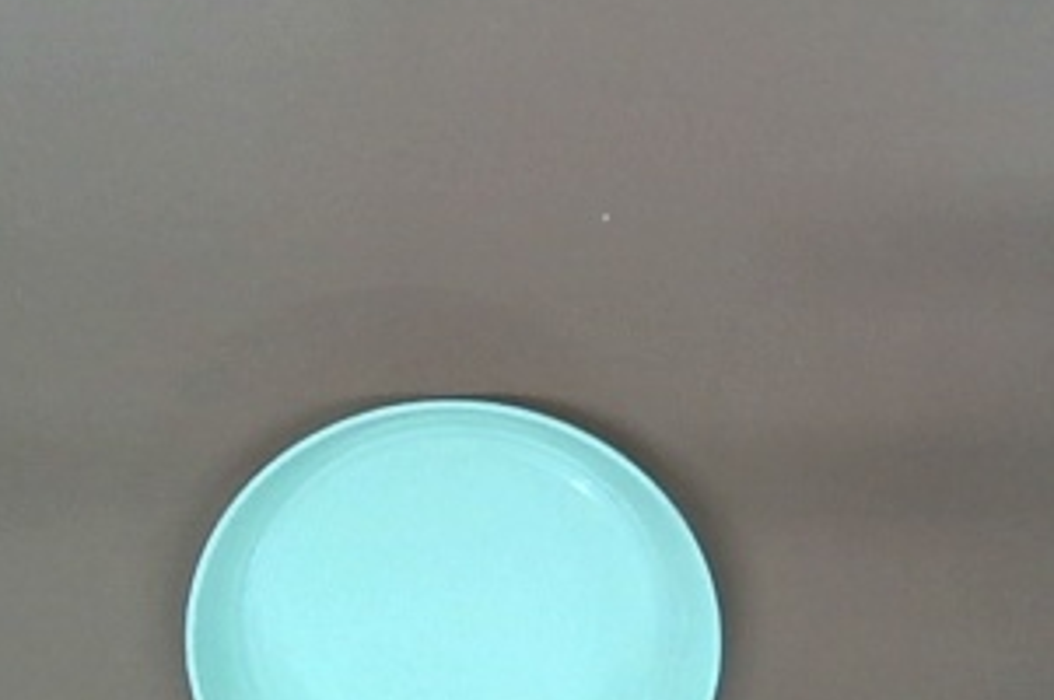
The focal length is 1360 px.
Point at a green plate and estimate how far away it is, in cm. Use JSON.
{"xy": [453, 638], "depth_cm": 52.3}
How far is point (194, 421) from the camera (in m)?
0.499
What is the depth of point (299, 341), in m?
0.493
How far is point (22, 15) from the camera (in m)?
0.458
